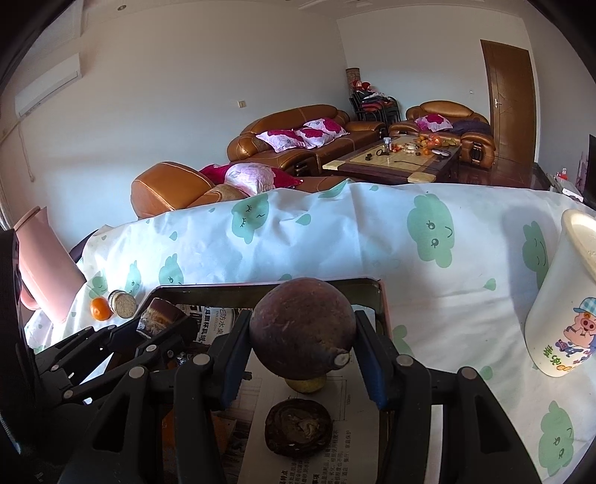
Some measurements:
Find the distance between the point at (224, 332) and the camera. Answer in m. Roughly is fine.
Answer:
Roughly 0.18 m.
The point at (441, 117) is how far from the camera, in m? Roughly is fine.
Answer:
Roughly 2.35 m.
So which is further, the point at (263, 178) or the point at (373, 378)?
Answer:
The point at (263, 178).
